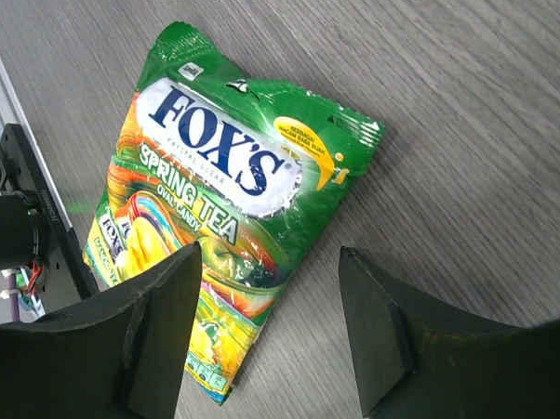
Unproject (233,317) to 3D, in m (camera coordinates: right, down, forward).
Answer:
(-0.021, 0.049, 0.166)

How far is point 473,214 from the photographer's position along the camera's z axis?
123 mm

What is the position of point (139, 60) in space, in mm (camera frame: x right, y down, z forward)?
(-86, -91, 220)

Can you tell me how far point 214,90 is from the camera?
16.3 centimetres

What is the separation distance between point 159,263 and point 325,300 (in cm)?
7.7

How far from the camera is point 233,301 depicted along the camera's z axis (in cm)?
16.4

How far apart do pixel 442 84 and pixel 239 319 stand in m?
0.126

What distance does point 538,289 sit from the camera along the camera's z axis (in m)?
0.114

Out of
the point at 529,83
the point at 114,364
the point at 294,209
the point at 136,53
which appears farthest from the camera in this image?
the point at 136,53

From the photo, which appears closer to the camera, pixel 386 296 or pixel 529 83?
pixel 386 296

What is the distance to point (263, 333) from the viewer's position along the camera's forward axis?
18.3 cm

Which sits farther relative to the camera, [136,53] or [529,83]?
[136,53]

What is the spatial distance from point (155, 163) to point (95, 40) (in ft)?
0.441

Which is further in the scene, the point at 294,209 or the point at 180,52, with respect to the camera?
the point at 180,52

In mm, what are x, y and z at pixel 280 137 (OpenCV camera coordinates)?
(0, -30, 151)

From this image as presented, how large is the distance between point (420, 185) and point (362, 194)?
2.3 centimetres

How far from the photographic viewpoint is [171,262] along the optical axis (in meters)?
0.116

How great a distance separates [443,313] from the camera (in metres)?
0.078

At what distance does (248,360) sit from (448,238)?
0.120 m

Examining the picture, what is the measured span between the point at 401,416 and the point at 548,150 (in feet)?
0.290

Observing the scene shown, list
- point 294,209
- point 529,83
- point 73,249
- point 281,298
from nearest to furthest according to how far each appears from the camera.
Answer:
point 529,83 < point 294,209 < point 281,298 < point 73,249

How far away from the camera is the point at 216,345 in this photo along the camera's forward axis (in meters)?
0.176

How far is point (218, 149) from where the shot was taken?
0.156 metres
